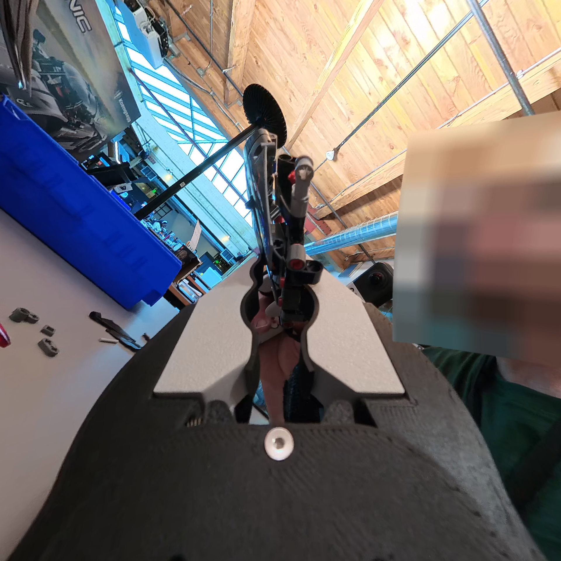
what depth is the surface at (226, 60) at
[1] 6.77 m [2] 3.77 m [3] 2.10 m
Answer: 2
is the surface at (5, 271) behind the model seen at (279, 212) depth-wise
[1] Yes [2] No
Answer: 1
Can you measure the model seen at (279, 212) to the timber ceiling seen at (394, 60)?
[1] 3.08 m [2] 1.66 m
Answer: 1
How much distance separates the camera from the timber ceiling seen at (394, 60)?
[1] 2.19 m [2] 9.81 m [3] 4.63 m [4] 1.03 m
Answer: 1
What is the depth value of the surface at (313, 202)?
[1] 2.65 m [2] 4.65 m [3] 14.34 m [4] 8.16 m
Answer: 2
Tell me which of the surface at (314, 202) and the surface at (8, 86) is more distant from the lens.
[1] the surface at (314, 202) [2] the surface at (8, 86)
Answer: 1
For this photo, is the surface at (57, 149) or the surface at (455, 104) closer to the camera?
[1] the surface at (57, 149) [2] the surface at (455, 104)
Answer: 1
